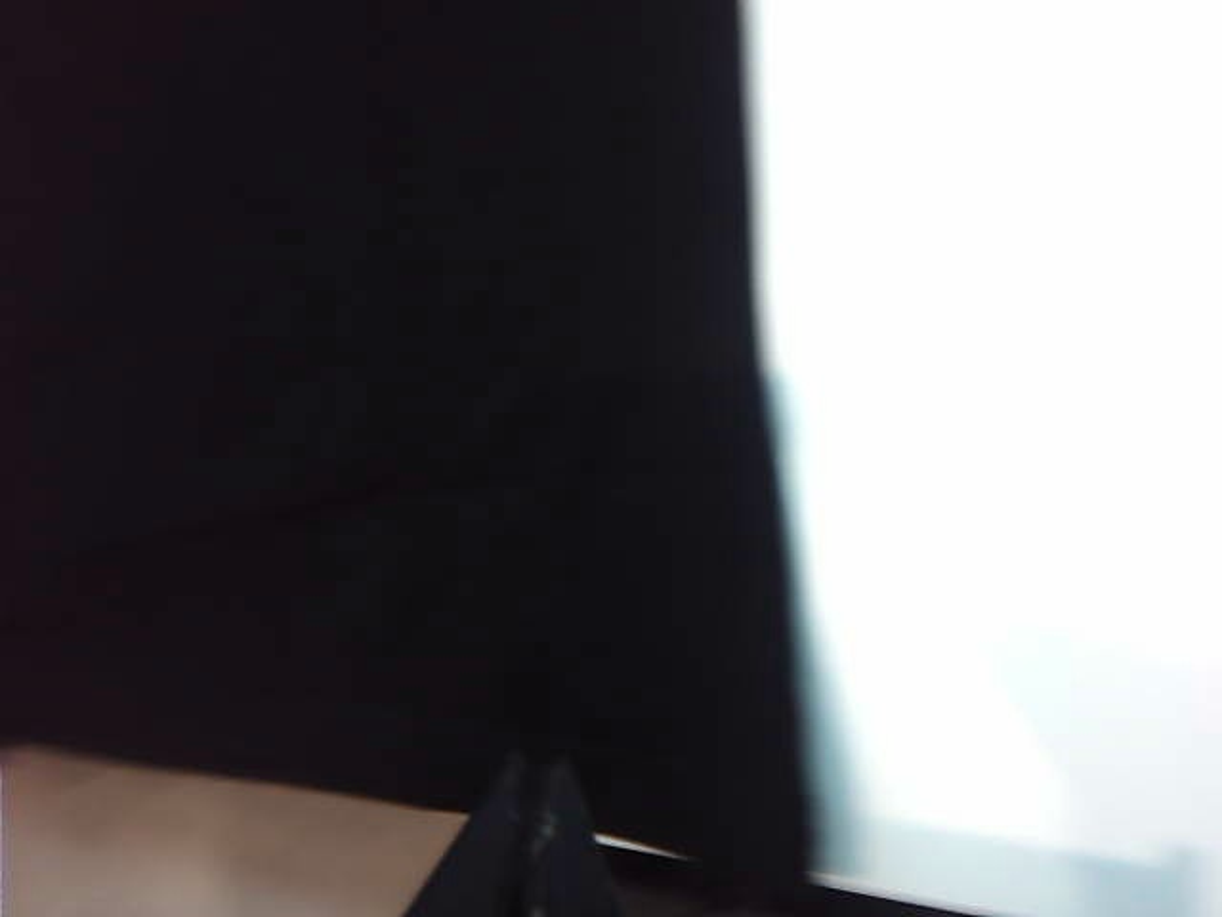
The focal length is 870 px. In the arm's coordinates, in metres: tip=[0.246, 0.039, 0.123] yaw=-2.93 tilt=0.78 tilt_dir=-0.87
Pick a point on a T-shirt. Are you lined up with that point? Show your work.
T-shirt: at (384, 383)
Going straight down, the gripper lands at: (780, 685)
Error right in the image ≈ -0.111 m
Error up in the image ≈ 0.073 m
Image right, in the arm's axes = (cos(yaw), sin(yaw)) = (cos(-2.93), sin(-2.93)) = (-0.978, -0.210)
Image up, in the arm's axes = (-sin(yaw), cos(yaw)) = (0.210, -0.978)
Move = error right * image right + error up * image up = -0.111 * (-0.978, -0.210) + 0.073 * (0.210, -0.978) = (0.124, -0.048) m
Target = tip + move = (0.246, 0.039) + (0.124, -0.048) = (0.370, -0.009) m
Distance to move = sqrt(0.124^2 + (-0.048)^2) = 0.133 m
Lined up (within 0.02 m)? 0.133 >= 0.02, so no
